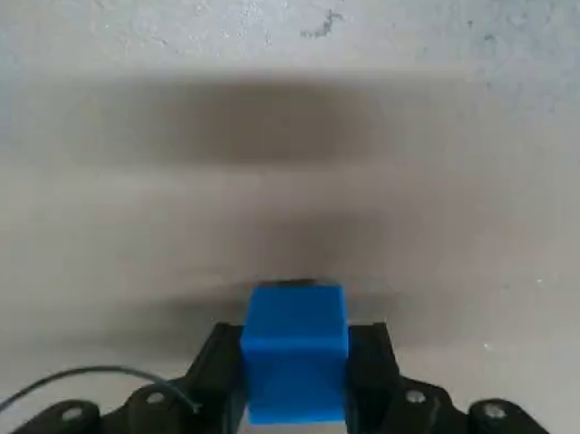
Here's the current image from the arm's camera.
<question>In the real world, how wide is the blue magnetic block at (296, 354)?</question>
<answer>1.2 inches</answer>
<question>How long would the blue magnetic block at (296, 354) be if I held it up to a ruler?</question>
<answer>1.8 inches</answer>
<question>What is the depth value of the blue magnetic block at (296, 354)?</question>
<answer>4.9 inches</answer>
